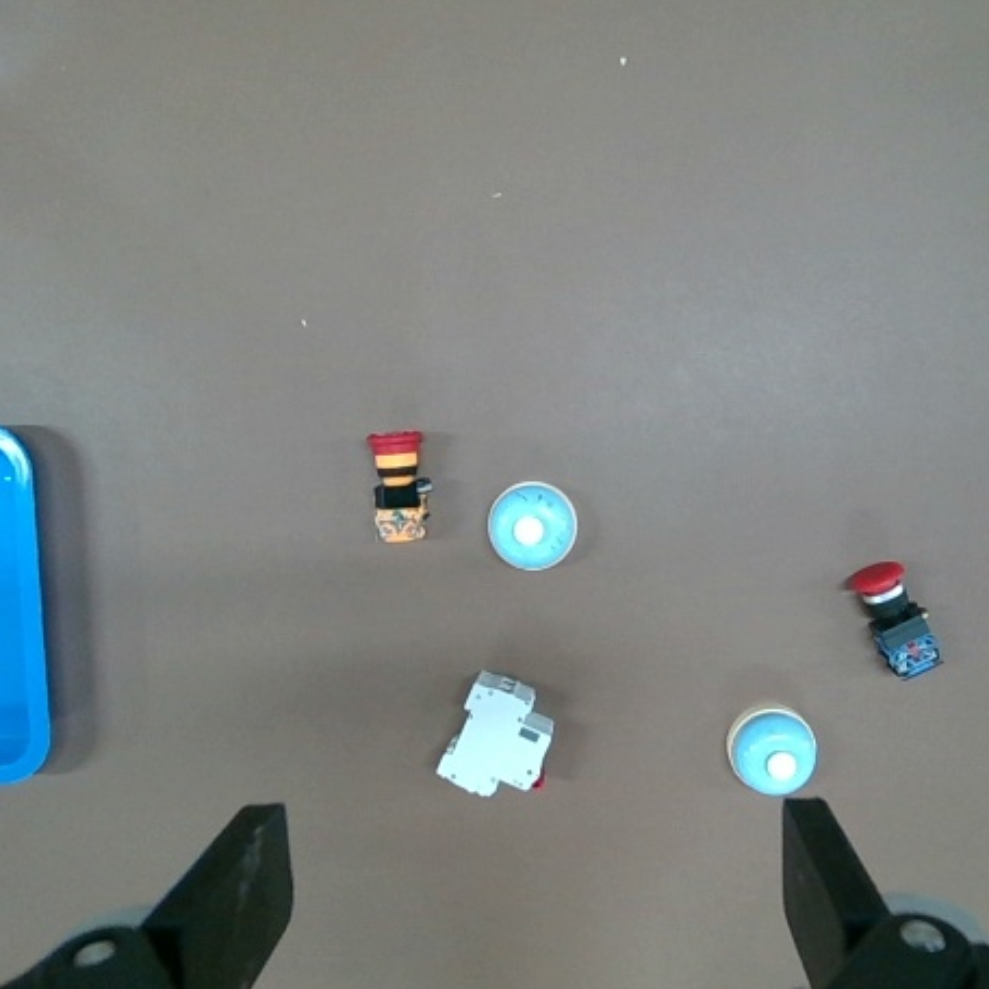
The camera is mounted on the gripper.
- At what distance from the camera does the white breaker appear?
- 0.593 m.
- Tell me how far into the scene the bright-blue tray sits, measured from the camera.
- 0.599 m.
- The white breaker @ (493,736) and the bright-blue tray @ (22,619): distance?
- 0.350 m.
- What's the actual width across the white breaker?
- 0.063 m.
